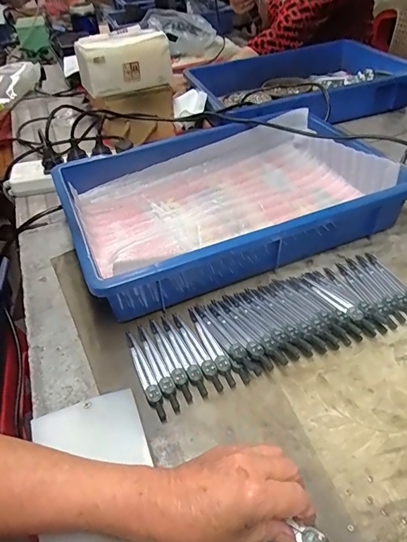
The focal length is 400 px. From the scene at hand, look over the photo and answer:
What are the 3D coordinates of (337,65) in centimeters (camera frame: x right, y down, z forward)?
(31.1, -47.6, 93.4)

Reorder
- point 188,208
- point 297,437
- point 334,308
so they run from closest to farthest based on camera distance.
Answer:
1. point 297,437
2. point 334,308
3. point 188,208

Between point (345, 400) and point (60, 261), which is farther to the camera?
point (60, 261)

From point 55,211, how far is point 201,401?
379 mm

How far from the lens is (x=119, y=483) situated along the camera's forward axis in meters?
0.269

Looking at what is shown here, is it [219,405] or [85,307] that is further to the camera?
[85,307]

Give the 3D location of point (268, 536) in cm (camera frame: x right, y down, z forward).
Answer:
(4.6, 18.6, 28.2)

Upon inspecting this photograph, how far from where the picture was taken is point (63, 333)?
448 mm

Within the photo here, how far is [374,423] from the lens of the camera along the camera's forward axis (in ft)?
1.176

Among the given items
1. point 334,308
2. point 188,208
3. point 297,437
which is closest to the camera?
point 297,437

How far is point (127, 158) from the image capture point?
614mm

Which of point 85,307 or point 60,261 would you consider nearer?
point 85,307

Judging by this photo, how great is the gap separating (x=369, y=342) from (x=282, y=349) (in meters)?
0.094

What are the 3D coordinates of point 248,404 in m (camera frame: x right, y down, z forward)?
(0.042, 0.126, 0.379)

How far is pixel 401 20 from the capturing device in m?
1.290

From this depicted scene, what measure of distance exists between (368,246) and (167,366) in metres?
0.311

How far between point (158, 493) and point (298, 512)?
9.5 centimetres

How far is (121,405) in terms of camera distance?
374 mm

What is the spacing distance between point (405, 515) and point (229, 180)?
0.487 metres

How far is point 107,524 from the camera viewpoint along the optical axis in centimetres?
25.9

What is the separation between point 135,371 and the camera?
399 millimetres

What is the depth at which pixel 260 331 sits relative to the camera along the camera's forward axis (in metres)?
0.418

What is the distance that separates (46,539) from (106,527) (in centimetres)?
5.7
